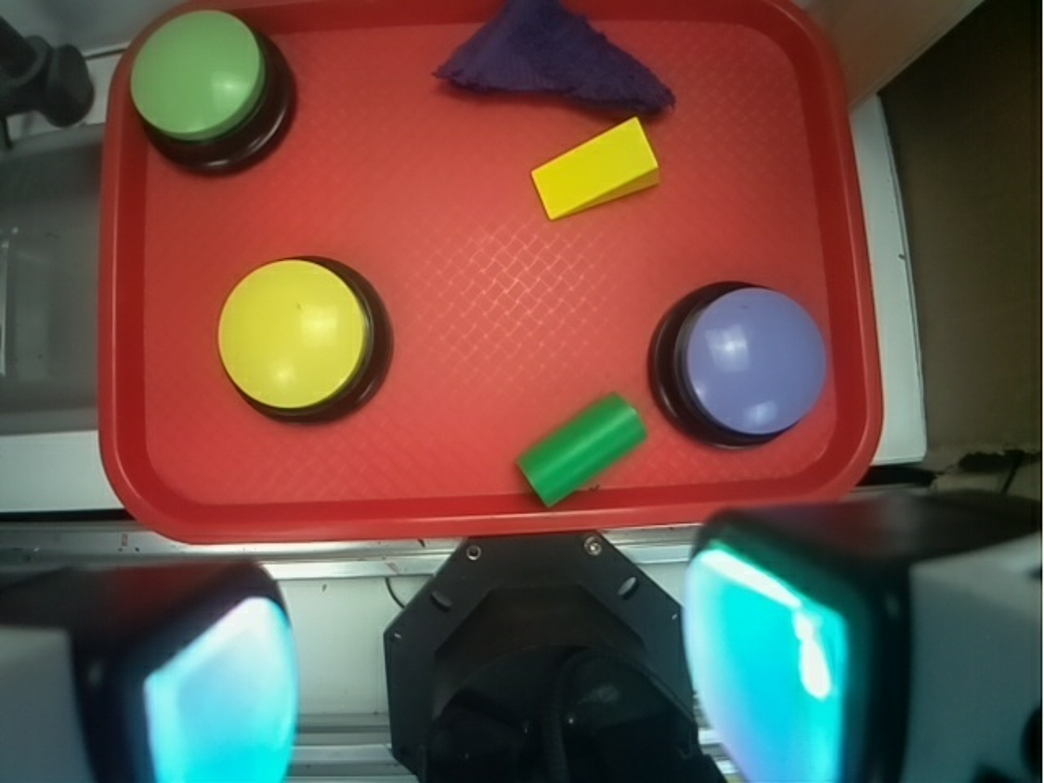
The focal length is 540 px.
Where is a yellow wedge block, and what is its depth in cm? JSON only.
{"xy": [599, 168], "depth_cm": 26.9}
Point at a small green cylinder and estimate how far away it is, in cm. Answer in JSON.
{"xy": [583, 449], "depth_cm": 25.4}
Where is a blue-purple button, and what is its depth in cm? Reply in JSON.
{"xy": [751, 361], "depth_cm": 24.4}
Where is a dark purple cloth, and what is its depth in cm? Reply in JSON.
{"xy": [553, 54], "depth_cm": 27.2}
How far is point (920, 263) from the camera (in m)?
0.284
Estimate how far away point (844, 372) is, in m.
0.275
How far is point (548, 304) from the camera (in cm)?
28.0
